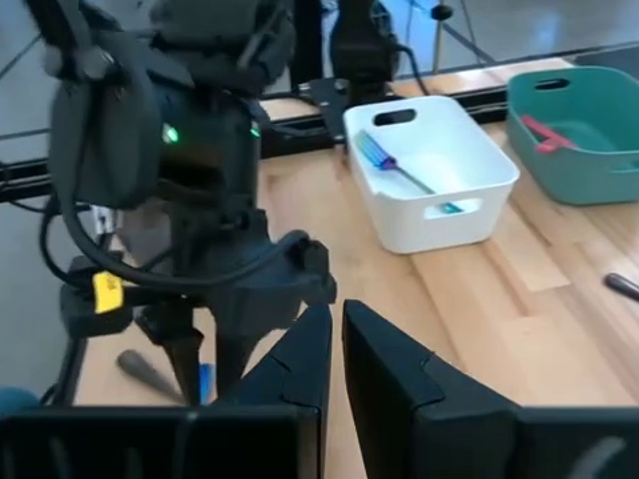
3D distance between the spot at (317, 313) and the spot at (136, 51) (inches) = 6
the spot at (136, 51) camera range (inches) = 7
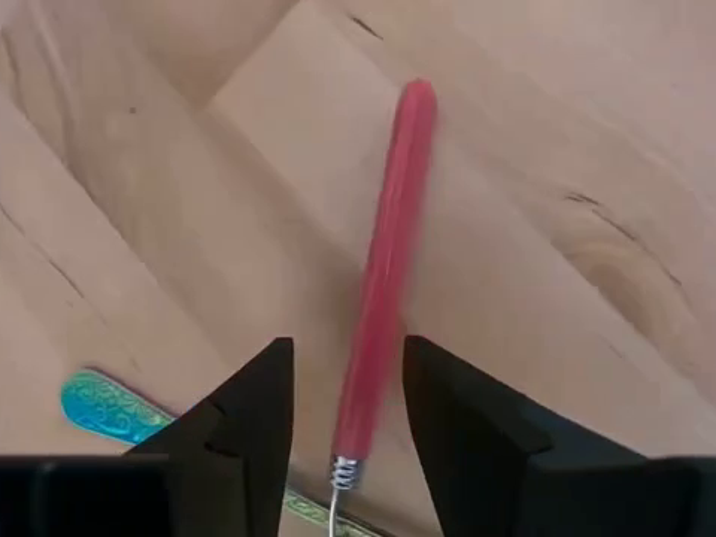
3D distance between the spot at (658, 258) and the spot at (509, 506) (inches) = 3
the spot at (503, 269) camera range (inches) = 5
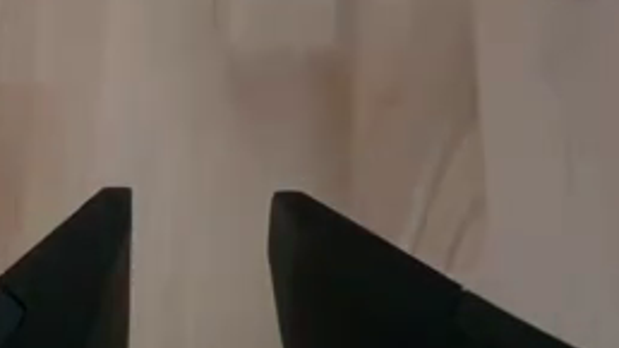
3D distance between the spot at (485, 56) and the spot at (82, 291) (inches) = 10
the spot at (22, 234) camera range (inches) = 11
